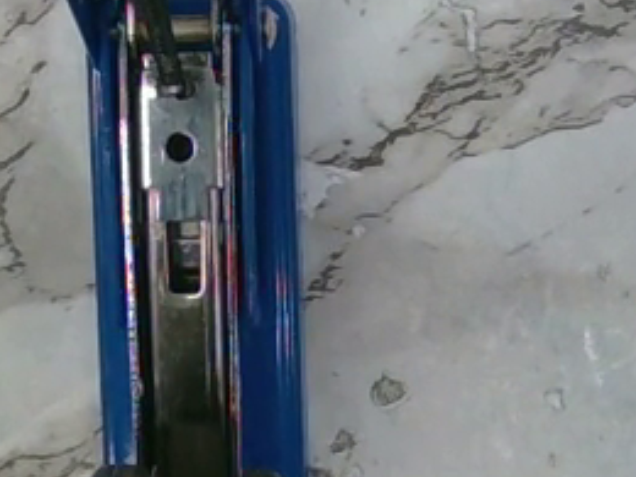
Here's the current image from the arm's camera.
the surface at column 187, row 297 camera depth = 15.0 centimetres.
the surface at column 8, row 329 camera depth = 18.0 centimetres.
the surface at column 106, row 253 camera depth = 17.1 centimetres.
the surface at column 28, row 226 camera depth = 17.7 centimetres.
